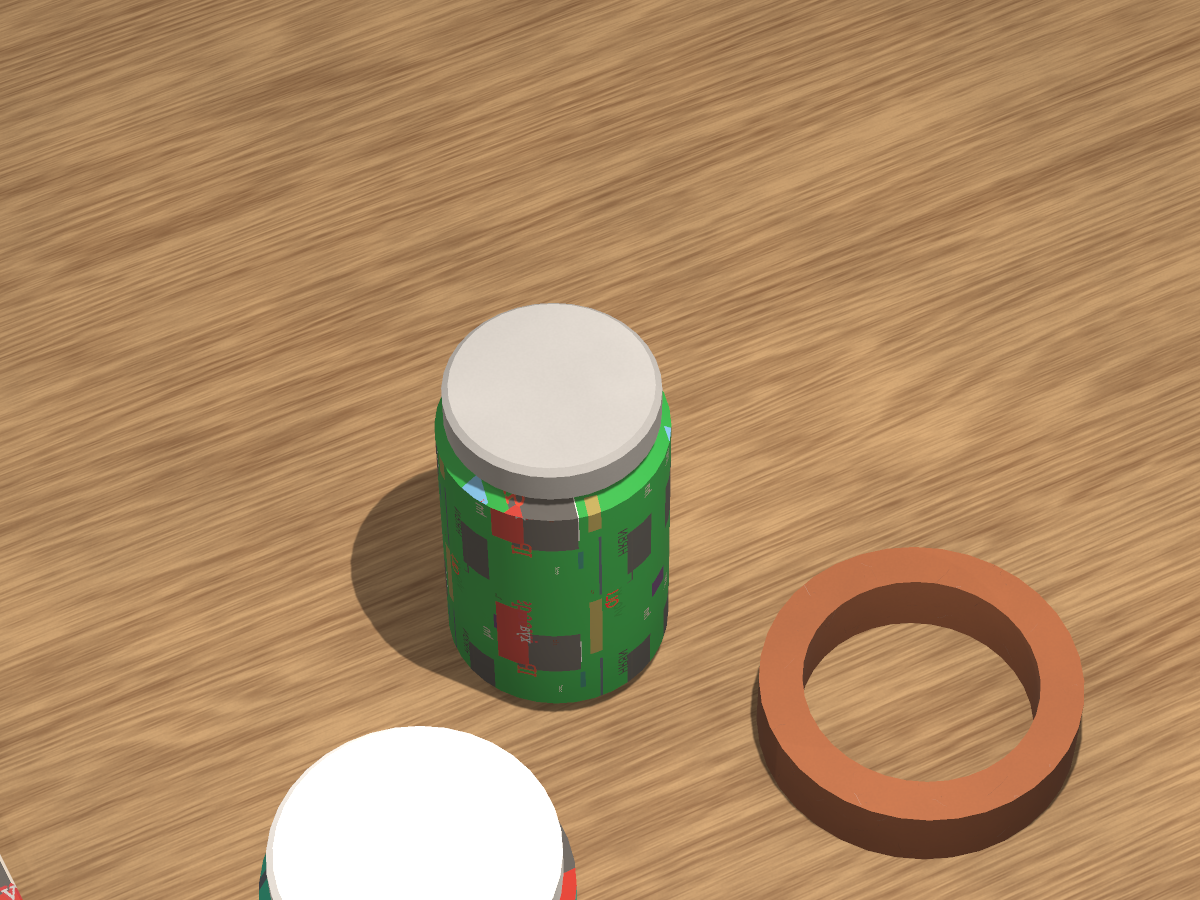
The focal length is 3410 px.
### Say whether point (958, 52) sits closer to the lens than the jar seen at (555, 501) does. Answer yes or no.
no

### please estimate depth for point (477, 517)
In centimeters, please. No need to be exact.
roughly 104 centimetres

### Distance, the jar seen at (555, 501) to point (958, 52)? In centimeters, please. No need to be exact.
roughly 34 centimetres

